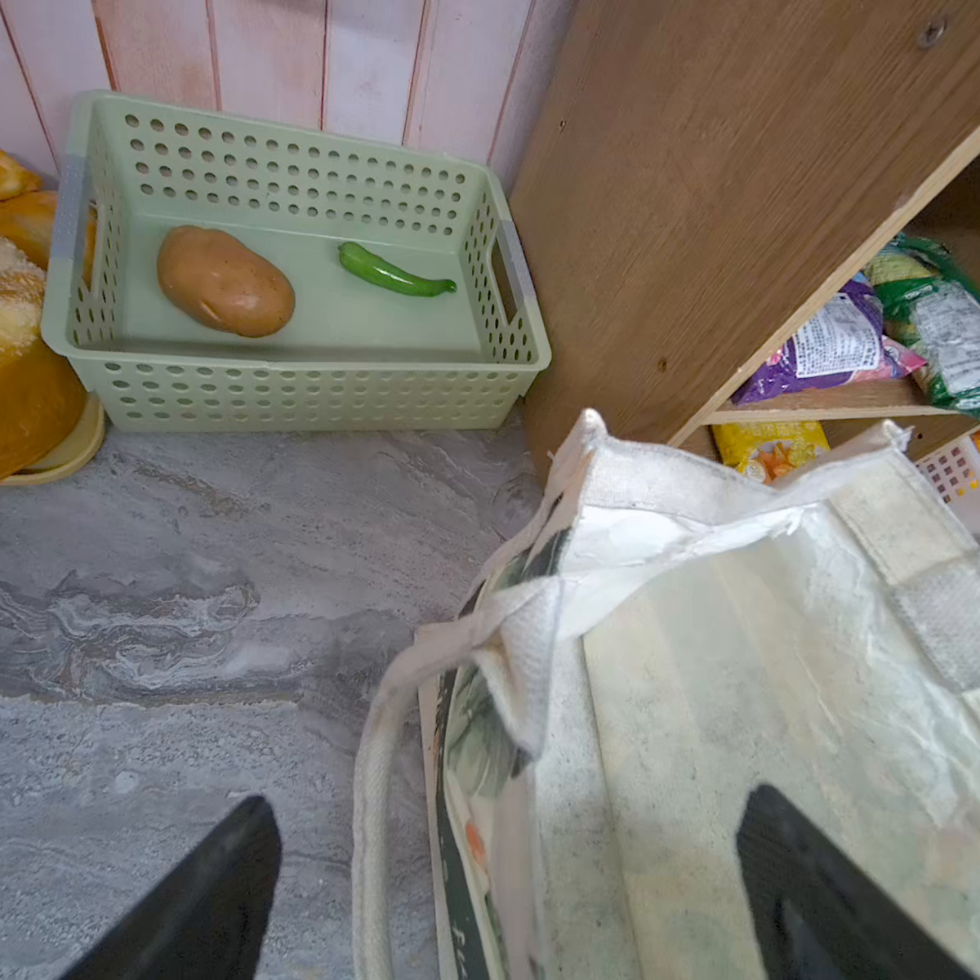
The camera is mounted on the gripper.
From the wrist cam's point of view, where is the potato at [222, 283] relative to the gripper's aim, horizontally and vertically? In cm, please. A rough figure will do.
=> 19 to the left, 5 up
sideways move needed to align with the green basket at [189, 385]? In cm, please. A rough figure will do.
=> 18 to the left
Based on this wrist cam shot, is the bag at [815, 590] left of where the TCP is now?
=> no
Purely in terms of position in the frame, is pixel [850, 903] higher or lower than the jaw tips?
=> lower
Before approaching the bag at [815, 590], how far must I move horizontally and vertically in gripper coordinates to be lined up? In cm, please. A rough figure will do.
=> 11 to the right, 3 down
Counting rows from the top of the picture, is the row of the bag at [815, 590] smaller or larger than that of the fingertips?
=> smaller
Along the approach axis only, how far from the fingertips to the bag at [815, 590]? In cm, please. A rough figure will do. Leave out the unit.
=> 10
